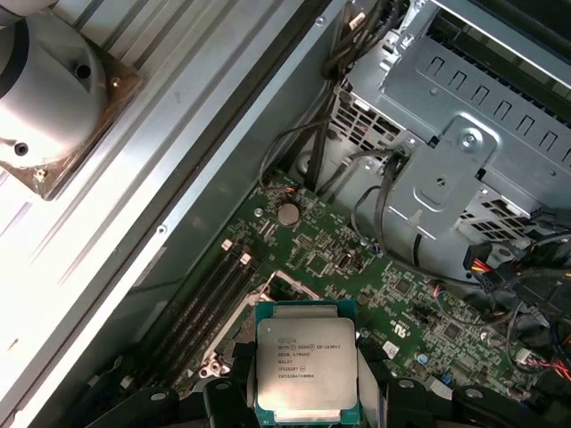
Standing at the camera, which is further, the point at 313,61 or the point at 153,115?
the point at 153,115

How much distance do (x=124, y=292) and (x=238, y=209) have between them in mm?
162

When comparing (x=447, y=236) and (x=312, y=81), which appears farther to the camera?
(x=447, y=236)

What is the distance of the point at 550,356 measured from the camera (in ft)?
1.006

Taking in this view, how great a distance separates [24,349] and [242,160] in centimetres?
29.1

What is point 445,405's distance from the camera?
0.103 metres

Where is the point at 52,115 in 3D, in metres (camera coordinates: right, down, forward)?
(-0.201, -0.089, 0.301)

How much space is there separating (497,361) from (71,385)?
345 mm

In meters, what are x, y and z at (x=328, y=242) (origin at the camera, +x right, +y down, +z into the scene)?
(0.040, 0.022, 0.324)

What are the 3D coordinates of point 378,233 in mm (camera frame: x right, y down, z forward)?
(72, 11, 274)

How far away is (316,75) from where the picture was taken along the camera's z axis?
0.271m

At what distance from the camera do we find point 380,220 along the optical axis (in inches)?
10.47

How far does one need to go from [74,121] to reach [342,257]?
0.274m

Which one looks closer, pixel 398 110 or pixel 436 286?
pixel 398 110

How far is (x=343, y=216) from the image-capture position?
1.069ft

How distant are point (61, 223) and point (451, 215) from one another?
0.349 meters

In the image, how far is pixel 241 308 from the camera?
0.319m

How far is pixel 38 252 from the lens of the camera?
1.117 ft

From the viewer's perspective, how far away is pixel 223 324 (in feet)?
1.047

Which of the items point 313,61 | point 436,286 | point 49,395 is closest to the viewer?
point 49,395

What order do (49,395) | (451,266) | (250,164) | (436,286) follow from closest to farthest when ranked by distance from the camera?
(49,395)
(250,164)
(436,286)
(451,266)

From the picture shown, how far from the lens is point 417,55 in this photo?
252 millimetres

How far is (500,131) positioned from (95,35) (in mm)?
383
